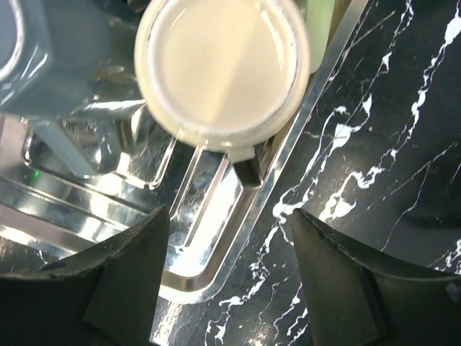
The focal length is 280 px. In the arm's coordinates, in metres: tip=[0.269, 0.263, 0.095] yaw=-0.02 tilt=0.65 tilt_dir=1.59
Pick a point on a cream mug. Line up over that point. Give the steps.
Cream mug: pixel (223, 66)
Where the gripper would land: (234, 177)
Error right in the image ~ -0.001 m
Error up in the image ~ 0.072 m
Image right, in the arm's axes = (cos(yaw), sin(yaw)) = (cos(-0.02), sin(-0.02)) = (1.000, -0.020)
Image up, in the arm's axes = (-sin(yaw), cos(yaw)) = (0.020, 1.000)
Move = error right * image right + error up * image up = -0.001 * (1.000, -0.020) + 0.072 * (0.020, 1.000) = (0.000, 0.072) m
New position = tip + move = (0.269, 0.263) + (0.000, 0.072) = (0.269, 0.335) m
Distance to move = sqrt(0.000**2 + 0.072**2) = 0.072 m
Already lined up (within 0.02 m)? 0.072 >= 0.02, so no
